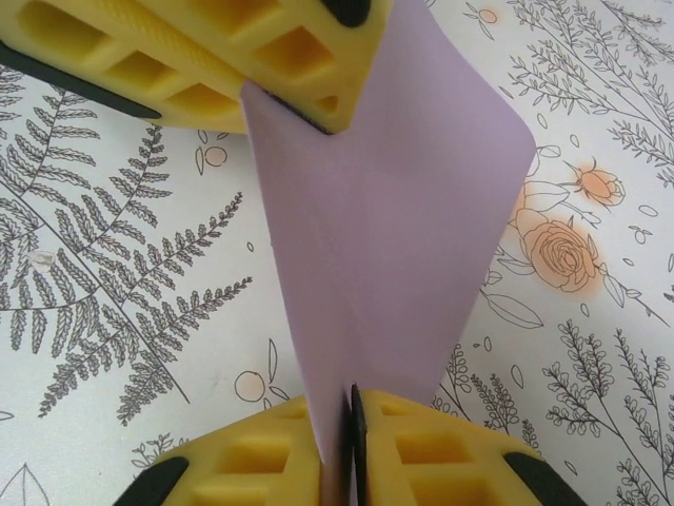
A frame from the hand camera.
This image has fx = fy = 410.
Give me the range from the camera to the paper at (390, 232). 12.5 cm.
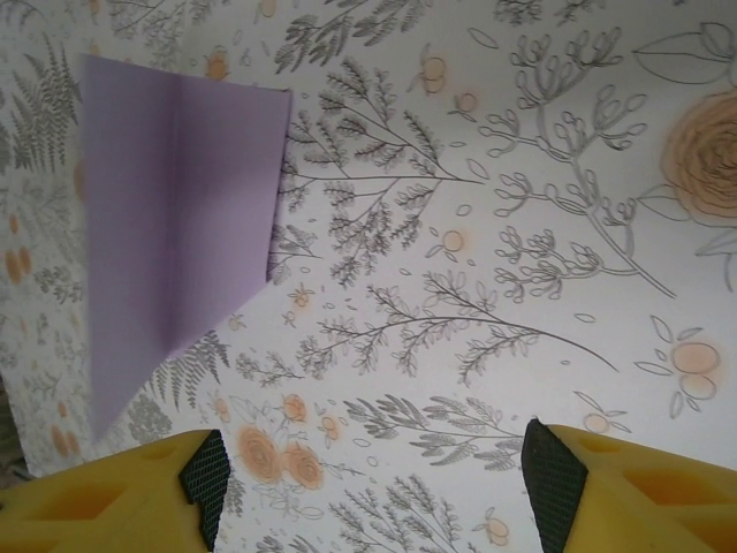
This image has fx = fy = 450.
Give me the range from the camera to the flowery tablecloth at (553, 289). 17.0 cm.
